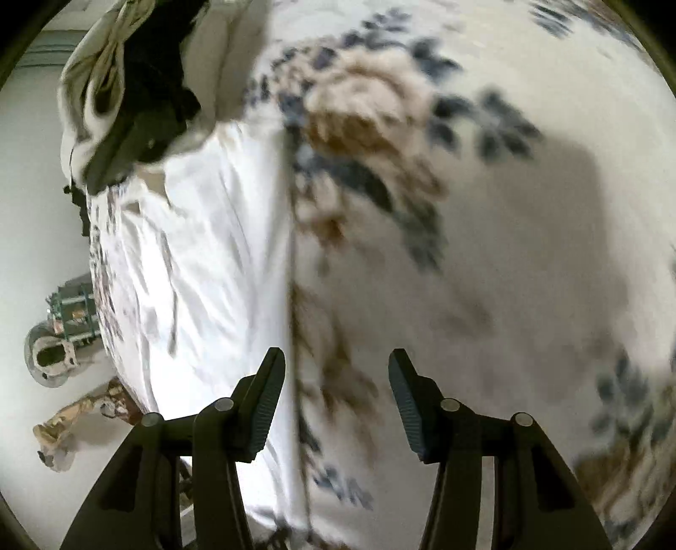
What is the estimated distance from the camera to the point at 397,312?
168 mm

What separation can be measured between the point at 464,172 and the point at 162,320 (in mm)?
401

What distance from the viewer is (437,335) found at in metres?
0.159

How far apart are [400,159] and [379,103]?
0.047 metres

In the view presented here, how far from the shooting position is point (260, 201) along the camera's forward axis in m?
0.190

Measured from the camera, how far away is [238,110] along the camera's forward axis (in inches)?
7.94

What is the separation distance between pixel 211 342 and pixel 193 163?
0.205 metres

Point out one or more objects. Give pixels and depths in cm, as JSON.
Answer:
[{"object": "floral bedspread", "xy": [486, 254], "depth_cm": 13.7}]

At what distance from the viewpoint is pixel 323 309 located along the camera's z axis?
0.193 m

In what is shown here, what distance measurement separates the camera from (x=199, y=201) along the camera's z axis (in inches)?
9.15

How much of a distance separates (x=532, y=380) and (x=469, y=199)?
0.130 metres

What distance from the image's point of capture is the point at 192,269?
0.249m

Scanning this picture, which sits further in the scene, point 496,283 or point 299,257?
point 299,257

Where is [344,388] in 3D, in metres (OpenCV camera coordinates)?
(0.001, 0.084, 0.197)

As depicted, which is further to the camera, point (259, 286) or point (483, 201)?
point (259, 286)

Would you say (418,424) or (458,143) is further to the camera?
(458,143)

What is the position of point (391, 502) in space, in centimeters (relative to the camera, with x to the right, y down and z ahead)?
(5.4, 24.3, 20.7)

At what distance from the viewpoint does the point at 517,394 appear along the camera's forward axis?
13.9 centimetres
